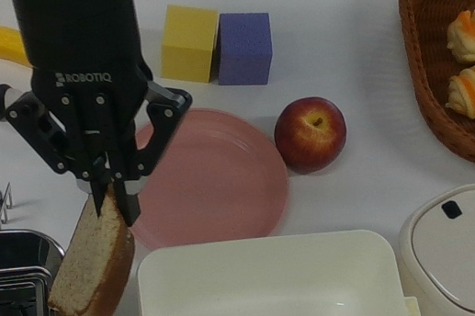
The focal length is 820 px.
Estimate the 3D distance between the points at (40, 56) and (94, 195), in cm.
11.4
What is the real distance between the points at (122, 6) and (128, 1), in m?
0.007
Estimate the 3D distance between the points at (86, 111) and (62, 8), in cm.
8.1
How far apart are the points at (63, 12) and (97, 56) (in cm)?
3.3
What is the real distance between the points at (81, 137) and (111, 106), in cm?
3.5
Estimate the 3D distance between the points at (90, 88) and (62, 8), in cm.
6.5
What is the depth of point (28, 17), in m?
0.490
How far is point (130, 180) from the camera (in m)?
0.566
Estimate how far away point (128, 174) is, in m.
0.560
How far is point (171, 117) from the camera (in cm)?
52.2
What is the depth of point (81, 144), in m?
0.550
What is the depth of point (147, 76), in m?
0.533
